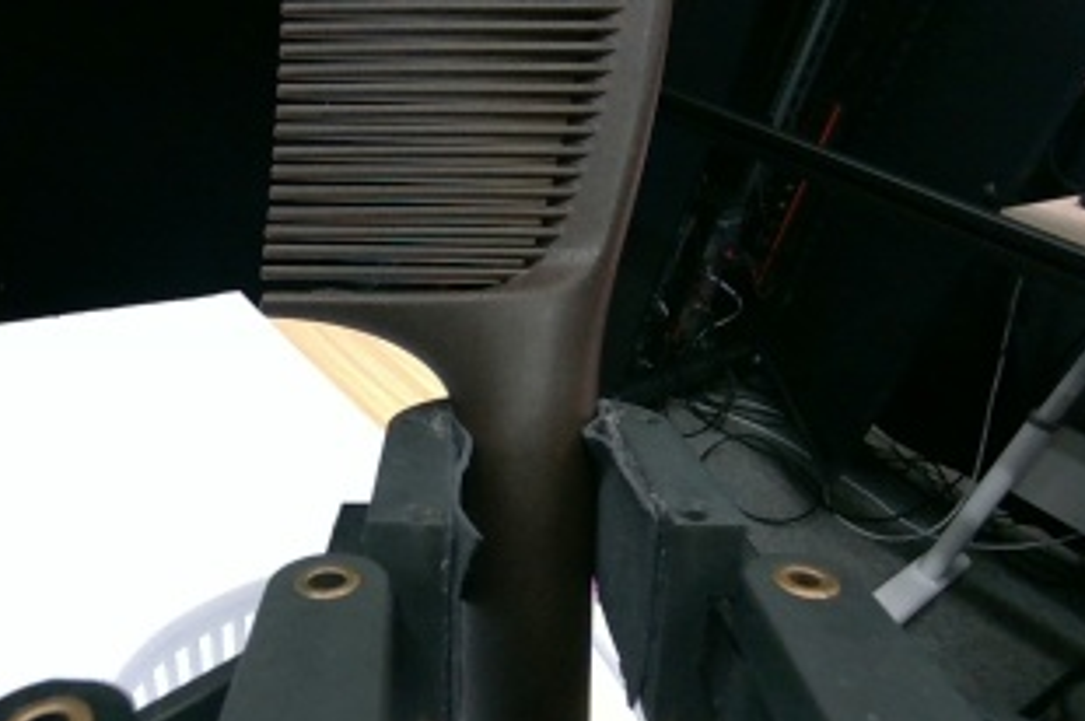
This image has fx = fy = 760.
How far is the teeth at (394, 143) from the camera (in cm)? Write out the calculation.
Physical size ~ 3.6 cm
Edge pixels: (278, 143), (586, 143)
Size in the image = 586 - 278 = 308 px
Depth = focal length * physical size / size in the image = 760 * 3.6 / 308 = 8.9 cm
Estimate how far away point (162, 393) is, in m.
0.42
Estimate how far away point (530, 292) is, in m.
0.09
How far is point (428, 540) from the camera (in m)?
0.07
